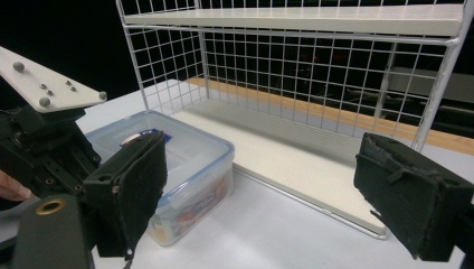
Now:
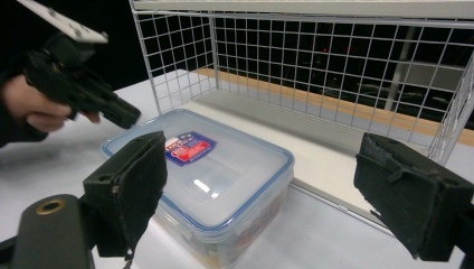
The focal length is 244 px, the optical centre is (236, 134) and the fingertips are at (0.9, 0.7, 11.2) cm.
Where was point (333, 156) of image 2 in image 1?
[317, 161]
